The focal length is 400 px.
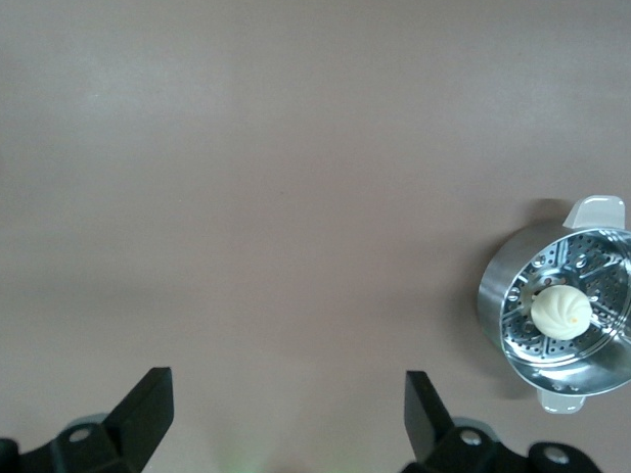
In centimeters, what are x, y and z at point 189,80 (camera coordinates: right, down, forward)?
(-16.6, -20.7, 52.1)

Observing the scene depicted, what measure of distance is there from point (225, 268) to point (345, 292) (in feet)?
0.590

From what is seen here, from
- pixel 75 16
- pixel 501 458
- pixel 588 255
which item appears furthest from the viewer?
pixel 588 255

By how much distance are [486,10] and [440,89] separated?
0.112m

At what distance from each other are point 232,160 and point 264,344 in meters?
0.280

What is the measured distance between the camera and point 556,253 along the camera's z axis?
1.886 feet

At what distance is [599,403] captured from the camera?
637 mm

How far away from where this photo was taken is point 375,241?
1.879 feet

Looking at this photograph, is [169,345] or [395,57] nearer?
[395,57]

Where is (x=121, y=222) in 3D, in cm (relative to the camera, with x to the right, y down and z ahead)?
(-27.7, -2.0, 56.4)

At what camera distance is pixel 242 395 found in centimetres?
62.9

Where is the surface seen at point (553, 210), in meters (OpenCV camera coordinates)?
(0.344, -0.037, 0.565)

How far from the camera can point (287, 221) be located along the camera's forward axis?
0.564m

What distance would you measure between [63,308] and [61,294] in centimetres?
2.1

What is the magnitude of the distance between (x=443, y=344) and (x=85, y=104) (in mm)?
619

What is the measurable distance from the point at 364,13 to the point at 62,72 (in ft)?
1.320

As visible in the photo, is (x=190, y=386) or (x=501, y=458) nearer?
(x=501, y=458)

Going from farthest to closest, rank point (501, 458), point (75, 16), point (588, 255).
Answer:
point (588, 255), point (75, 16), point (501, 458)

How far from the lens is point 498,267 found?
549 mm

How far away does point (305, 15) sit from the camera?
50.5 centimetres

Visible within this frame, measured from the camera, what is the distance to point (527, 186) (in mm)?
556

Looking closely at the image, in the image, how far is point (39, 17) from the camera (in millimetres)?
504

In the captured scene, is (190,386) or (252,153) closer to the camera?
(252,153)
